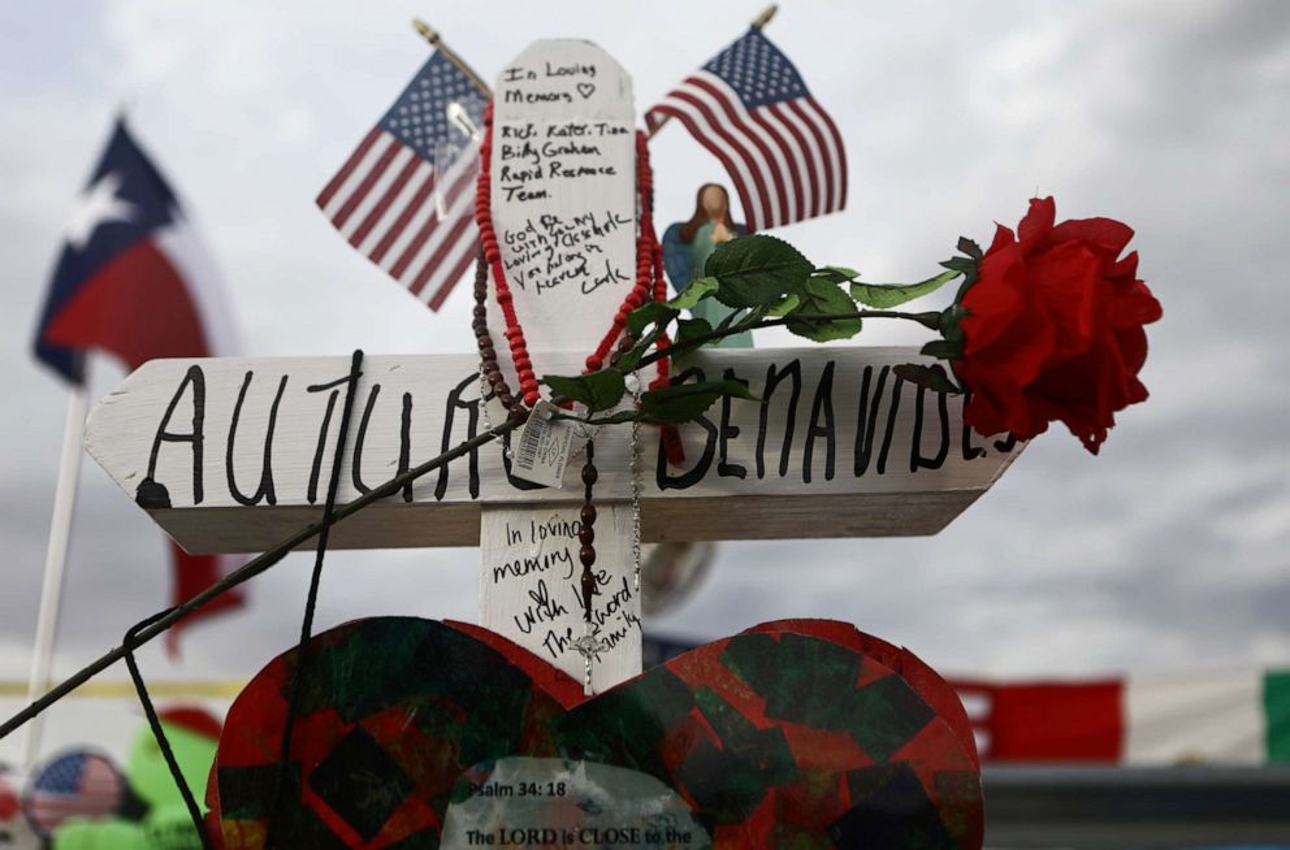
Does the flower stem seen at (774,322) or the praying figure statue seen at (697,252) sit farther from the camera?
The praying figure statue is further away.
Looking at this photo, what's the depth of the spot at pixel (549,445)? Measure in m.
I'd estimate 0.764 meters.
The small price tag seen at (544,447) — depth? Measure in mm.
About 763 millimeters from the camera.
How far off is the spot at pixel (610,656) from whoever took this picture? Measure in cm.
It's about 76.7 centimeters away.
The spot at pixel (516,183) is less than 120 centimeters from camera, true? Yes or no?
Yes
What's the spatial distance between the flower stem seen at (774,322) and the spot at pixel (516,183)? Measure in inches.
It's about 7.6 inches.
